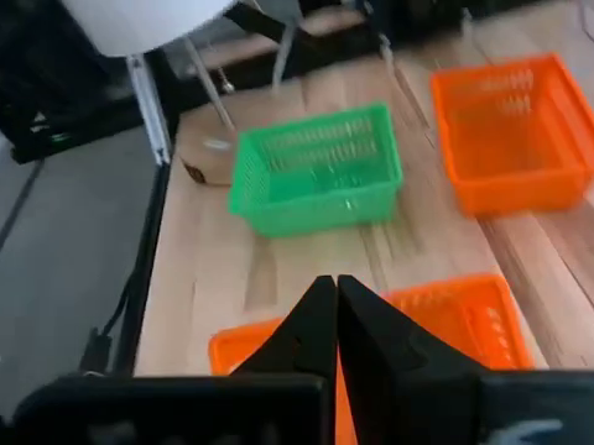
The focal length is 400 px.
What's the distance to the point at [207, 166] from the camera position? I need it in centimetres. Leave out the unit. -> 47.0
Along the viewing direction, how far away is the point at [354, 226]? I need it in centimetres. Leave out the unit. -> 38.6
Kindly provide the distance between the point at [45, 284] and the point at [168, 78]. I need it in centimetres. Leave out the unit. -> 169.6
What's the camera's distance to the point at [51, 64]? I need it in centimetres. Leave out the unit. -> 69.2
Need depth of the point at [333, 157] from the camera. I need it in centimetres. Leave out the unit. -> 44.2
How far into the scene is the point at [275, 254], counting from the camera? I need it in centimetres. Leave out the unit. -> 39.3
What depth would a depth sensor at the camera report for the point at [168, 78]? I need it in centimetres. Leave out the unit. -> 57.9
